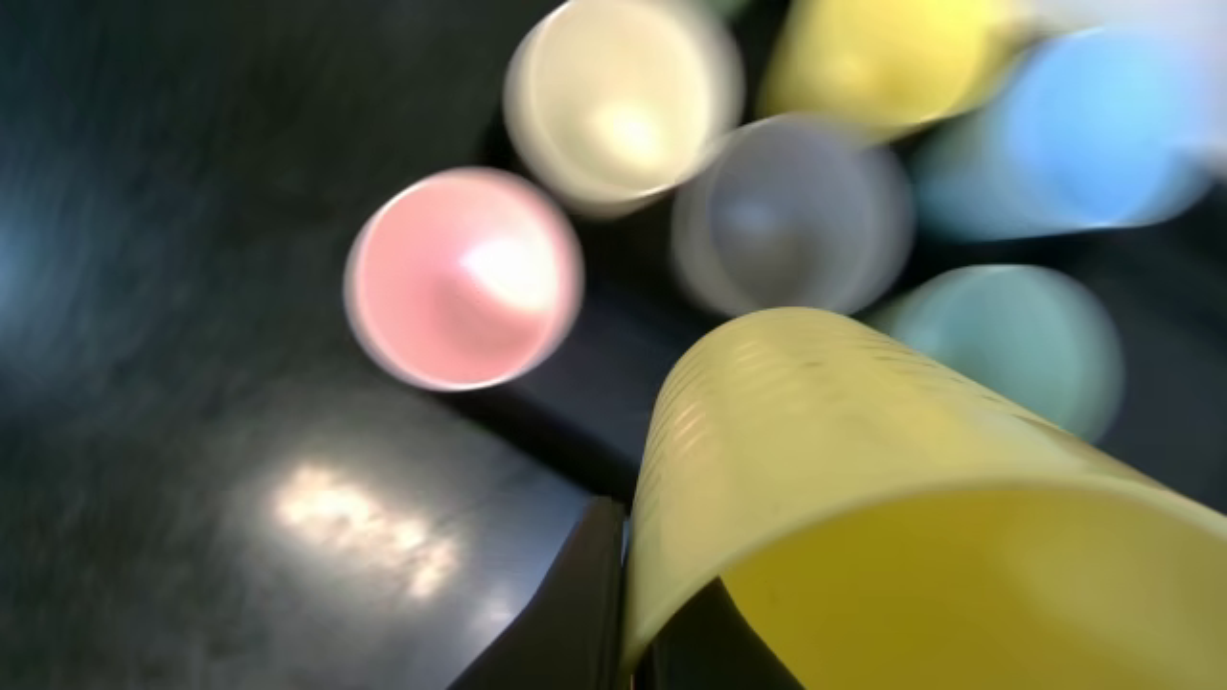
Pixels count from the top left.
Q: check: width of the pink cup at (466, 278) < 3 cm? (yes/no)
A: No
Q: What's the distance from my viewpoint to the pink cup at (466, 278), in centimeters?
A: I'd say 22.5 cm.
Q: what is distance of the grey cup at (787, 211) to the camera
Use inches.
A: The camera is 9.3 in from the grey cup at (787, 211).
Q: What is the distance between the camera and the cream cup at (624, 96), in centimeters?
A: 22.8 cm, roughly.
